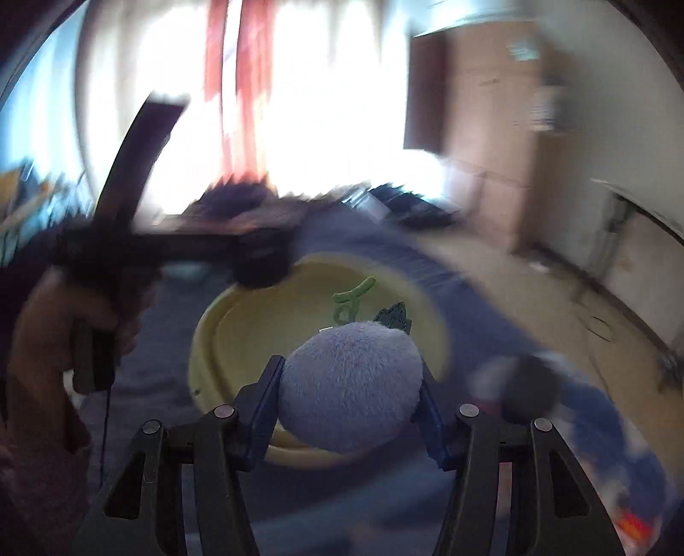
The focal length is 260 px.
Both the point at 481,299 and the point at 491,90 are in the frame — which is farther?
the point at 491,90

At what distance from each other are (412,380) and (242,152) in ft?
6.772

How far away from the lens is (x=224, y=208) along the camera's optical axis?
0.174 metres

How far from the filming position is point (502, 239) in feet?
4.975

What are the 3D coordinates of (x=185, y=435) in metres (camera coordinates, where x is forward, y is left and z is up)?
(0.060, 0.048, -0.043)

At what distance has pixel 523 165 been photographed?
3.869ft

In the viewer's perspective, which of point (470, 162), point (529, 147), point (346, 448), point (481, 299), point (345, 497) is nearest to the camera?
point (346, 448)

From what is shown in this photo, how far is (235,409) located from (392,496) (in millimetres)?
178

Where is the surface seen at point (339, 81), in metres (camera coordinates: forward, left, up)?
(1.541, 0.053, 1.625)

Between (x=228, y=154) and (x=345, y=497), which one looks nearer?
(x=345, y=497)

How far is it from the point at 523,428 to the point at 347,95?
2236 millimetres

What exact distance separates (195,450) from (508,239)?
6.077 feet

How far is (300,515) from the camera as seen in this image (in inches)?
6.22

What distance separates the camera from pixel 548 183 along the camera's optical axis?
51.31 inches

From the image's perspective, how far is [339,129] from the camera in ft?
5.965

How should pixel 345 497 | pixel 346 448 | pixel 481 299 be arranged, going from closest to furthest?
pixel 346 448
pixel 345 497
pixel 481 299

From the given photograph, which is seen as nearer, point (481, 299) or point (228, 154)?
point (481, 299)

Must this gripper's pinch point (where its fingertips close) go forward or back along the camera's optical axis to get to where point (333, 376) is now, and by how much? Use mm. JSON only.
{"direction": "back", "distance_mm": 40}

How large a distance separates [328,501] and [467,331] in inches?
10.26

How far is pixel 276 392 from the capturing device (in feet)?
0.303

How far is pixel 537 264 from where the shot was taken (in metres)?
1.339

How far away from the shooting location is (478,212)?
163.1 centimetres

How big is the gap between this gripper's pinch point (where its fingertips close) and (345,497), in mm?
140

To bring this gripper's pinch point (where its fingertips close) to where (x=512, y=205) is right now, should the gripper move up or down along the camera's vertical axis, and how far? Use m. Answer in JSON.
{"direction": "up", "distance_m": 0.588}

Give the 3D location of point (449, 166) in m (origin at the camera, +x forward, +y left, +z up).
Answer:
(1.716, -0.785, 0.950)

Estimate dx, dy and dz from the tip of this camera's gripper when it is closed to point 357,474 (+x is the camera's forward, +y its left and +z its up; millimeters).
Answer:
(58, -9, -121)

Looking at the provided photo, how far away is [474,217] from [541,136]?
79.9 cm
